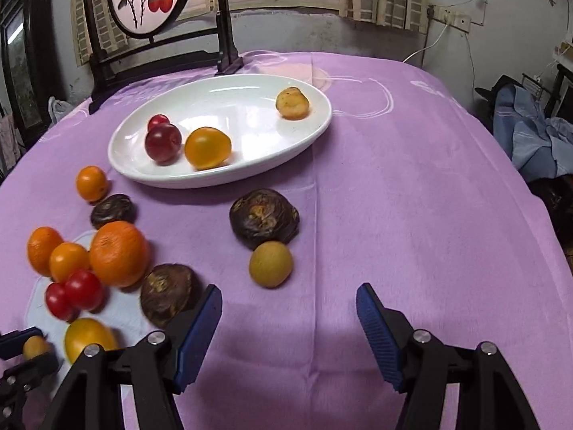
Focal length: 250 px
Query: Relative to the big mandarin at pixel (118,253), which way is the small yellow fruit at pixel (270,262) in the photo: right or left?
A: right B: left
Result: A
Query: Choose farther or closer: relative to the camera, which way must the plate at pixel (239,105) move to reach the big mandarin at pixel (118,253)?
A: closer B: farther
Result: A
Query: To put the big mandarin at pixel (118,253) where the plate at pixel (239,105) is, should it go right or left in the photo?
A: left B: right
Result: B
Query: does moving the small yellow fruit at pixel (270,262) to the plate at pixel (239,105) mean bringing it closer to the camera or farther from the camera?
A: closer B: farther
Result: B
